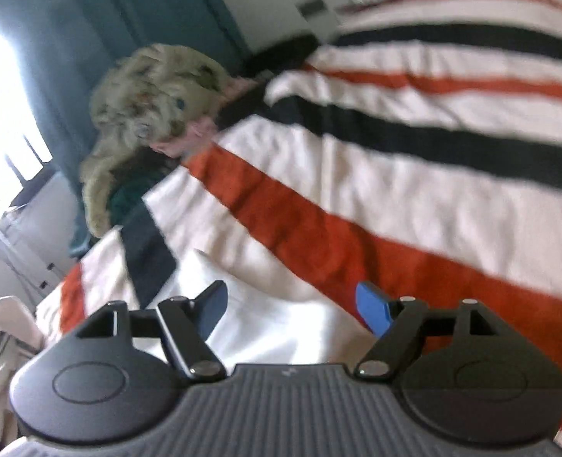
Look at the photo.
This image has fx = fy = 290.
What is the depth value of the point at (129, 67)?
41.8 inches.
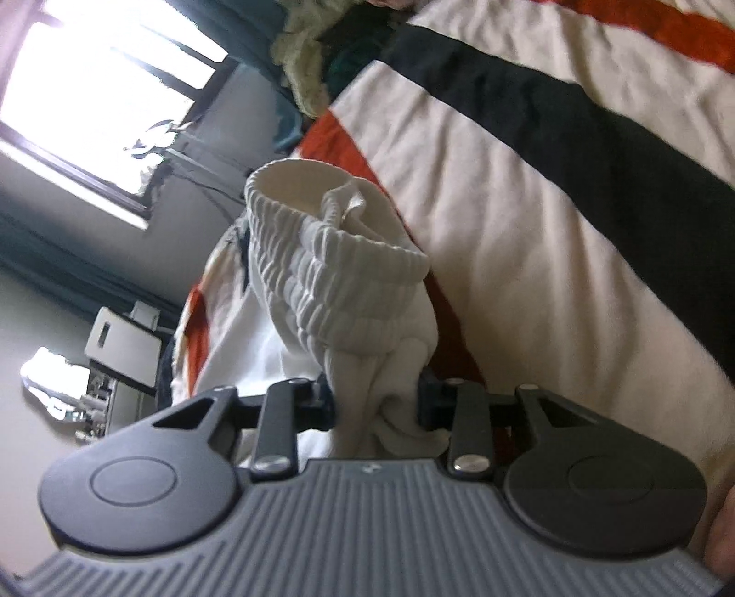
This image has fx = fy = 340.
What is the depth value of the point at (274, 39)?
46.5 inches.
